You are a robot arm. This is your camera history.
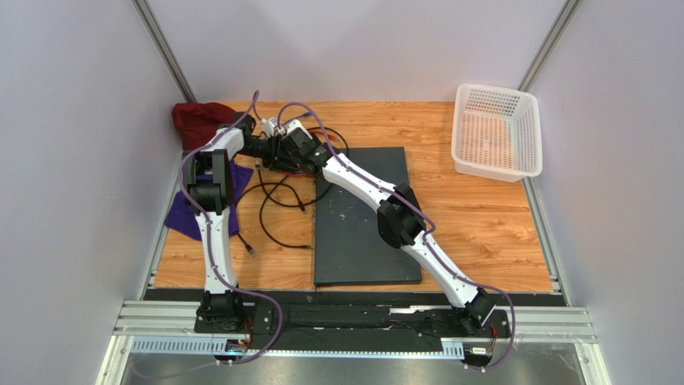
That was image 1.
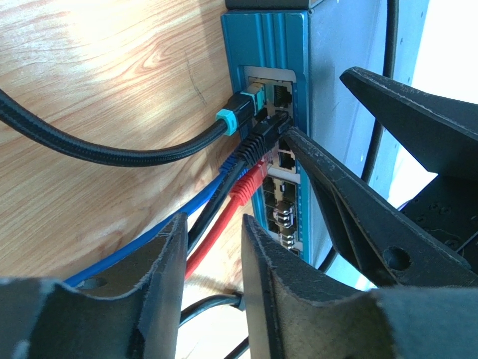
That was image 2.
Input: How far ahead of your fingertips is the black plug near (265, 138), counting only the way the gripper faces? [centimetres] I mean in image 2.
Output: 4.1 cm
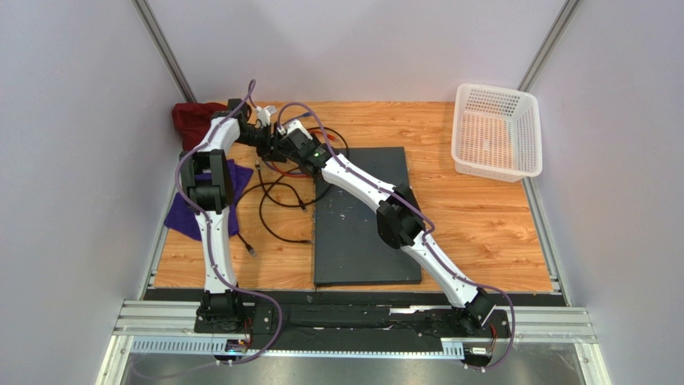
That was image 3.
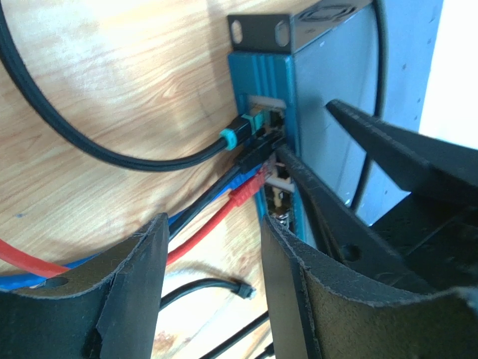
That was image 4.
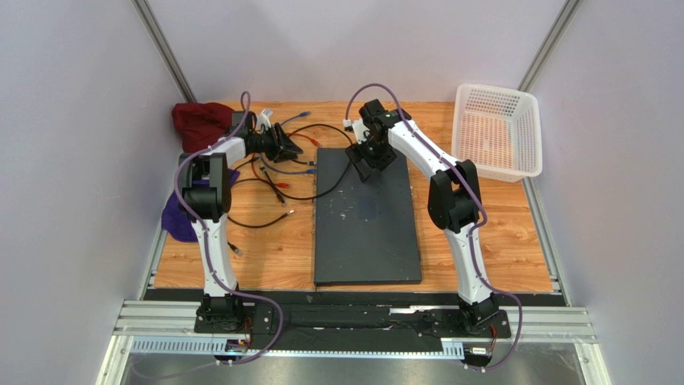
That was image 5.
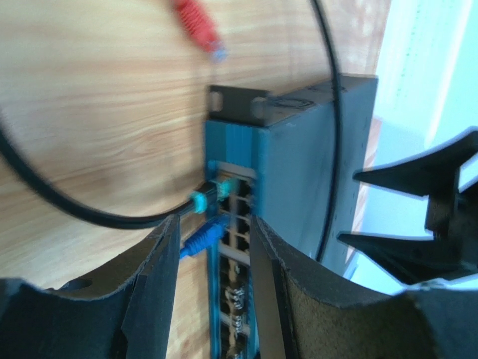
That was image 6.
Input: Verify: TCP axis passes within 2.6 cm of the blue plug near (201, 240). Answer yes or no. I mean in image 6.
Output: no
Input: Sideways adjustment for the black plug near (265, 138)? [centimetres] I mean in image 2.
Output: 2.5 cm right
